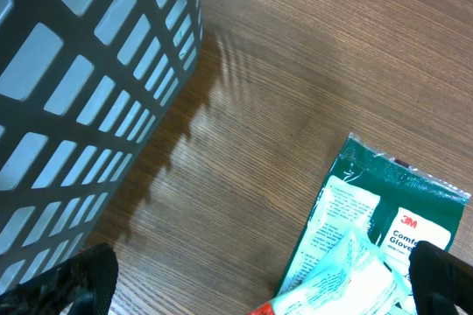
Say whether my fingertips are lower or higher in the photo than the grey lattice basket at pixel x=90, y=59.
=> lower
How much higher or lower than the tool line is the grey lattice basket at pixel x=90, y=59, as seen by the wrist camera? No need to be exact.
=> up 2 inches
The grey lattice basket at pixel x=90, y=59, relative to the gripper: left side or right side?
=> left
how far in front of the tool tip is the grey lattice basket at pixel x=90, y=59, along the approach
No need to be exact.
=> approximately 2 inches
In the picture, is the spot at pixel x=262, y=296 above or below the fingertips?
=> below
